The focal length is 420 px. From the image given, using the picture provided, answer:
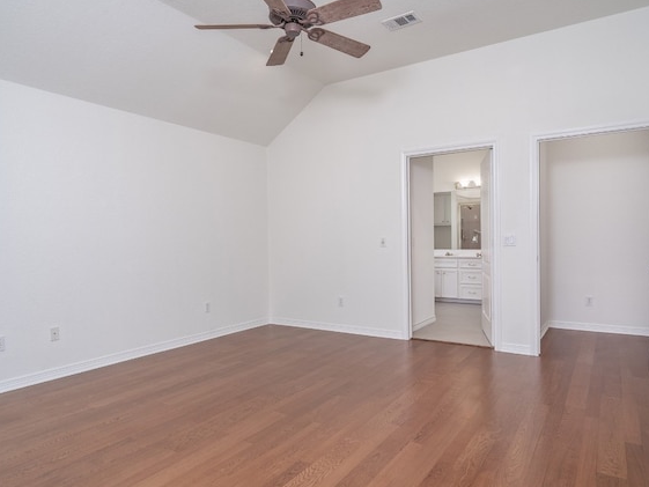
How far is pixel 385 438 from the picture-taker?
247 centimetres

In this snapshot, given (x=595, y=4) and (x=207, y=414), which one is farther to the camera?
(x=595, y=4)

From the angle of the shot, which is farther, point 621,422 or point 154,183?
point 154,183

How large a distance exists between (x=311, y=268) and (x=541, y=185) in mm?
2999

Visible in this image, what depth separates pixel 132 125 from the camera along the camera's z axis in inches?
171

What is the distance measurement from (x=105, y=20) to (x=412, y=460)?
3755 mm

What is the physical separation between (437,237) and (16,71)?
265 inches

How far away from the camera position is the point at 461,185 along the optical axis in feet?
25.4

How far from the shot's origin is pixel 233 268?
5456mm

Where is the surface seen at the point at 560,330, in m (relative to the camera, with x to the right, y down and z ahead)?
(2.94, 1.08, 5.20)

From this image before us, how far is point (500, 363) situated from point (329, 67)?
3622 millimetres

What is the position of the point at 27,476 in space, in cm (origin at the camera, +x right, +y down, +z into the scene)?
(-152, 119, 218)

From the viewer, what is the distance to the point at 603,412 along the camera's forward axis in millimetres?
2761

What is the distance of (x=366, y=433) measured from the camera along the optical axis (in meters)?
2.55

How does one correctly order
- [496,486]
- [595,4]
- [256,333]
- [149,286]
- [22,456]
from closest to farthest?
1. [496,486]
2. [22,456]
3. [595,4]
4. [149,286]
5. [256,333]

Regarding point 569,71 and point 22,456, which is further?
point 569,71

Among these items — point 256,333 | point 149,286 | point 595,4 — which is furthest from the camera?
point 256,333

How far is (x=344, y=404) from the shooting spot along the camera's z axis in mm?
3020

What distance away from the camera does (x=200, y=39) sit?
3.86 metres

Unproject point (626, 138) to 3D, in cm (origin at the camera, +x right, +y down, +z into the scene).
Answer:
(356, -124, 490)

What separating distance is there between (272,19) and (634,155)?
4525 millimetres

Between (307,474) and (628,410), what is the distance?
2221mm

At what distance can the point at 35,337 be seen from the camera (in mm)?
3607
